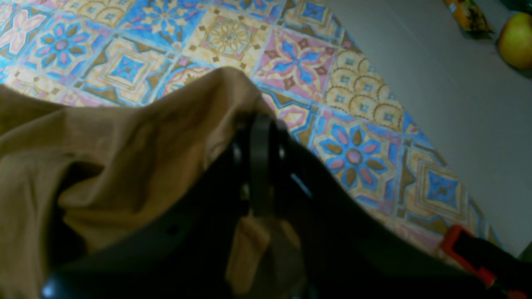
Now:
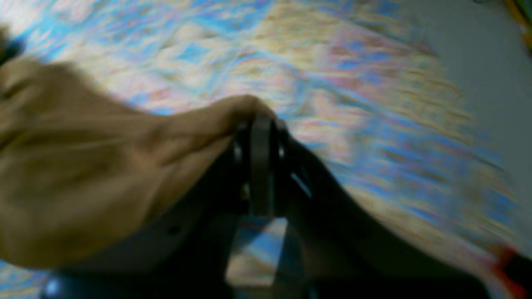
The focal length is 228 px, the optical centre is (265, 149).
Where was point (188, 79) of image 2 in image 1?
[123, 96]
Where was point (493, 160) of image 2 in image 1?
[418, 140]
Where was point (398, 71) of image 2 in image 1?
[328, 68]
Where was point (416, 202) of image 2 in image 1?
[354, 188]
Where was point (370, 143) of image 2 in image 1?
[307, 138]
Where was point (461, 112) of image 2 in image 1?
[387, 100]
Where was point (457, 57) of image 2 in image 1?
[380, 50]
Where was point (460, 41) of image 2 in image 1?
[381, 36]
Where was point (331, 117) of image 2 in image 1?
hidden
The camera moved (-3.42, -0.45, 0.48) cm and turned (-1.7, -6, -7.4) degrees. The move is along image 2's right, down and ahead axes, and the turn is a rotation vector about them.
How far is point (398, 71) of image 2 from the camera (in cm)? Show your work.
In image 1: (328, 68)
Lens distortion: small
With the camera's turn undone = (328, 68) rotated by (1.7, 6, 7.4) degrees = (366, 68)
Parallax in x = 366 - 398 = -32 px
Pixels from centre = 366 - 265 = 101 px
Depth = (focal length * move right - pixels from centre * move ahead) / parallax = (228 * (-3.42) - 101 * 0.48) / (-32) = (-779.76 - 48.48) / (-32) = -828.24 / (-32) = 25.9 cm
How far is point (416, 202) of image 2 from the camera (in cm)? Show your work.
In image 1: (354, 188)
Lens distortion: small
With the camera's turn undone = (354, 188) rotated by (1.7, 6, 7.4) degrees = (376, 196)
Parallax in x = 376 - 416 = -40 px
Pixels from centre = 376 - 265 = 111 px
Depth = (focal length * move right - pixels from centre * move ahead) / parallax = (228 * (-3.42) - 111 * 0.48) / (-40) = (-779.76 - 53.28) / (-40) = -833.04 / (-40) = 20.8 cm
